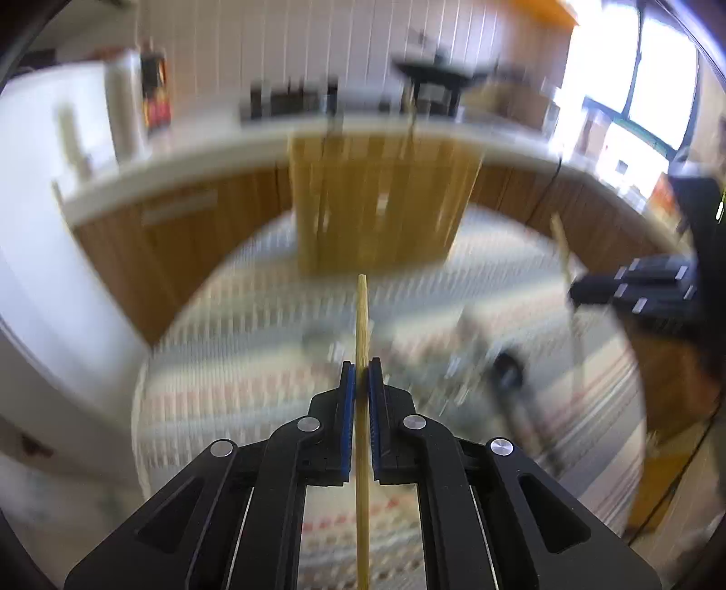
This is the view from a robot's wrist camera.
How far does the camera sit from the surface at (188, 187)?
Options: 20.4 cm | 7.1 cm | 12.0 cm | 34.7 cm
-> 34.7 cm
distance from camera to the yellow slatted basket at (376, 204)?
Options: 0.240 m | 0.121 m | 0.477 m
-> 0.240 m
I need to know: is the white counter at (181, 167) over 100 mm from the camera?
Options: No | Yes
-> Yes
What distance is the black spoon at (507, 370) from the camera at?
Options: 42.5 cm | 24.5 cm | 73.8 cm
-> 24.5 cm
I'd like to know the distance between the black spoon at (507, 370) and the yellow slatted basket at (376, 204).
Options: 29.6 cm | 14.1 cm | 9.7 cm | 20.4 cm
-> 20.4 cm
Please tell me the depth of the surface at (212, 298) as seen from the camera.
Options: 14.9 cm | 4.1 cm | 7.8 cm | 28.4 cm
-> 28.4 cm
